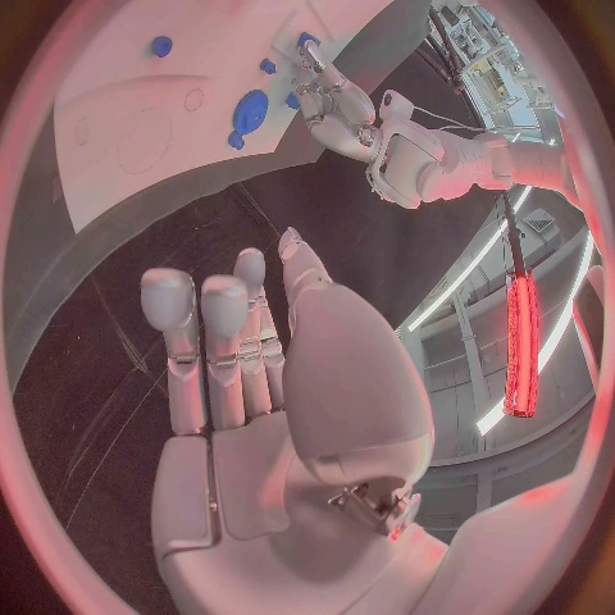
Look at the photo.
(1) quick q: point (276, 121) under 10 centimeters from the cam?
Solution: No.
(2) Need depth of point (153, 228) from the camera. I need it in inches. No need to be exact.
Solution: 23 inches.
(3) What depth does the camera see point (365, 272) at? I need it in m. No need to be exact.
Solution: 1.08 meters.
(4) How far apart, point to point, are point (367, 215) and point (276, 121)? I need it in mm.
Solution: 802 millimeters.
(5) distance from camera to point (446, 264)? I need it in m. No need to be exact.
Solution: 0.95 meters.
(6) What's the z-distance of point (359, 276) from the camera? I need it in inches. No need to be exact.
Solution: 43 inches.
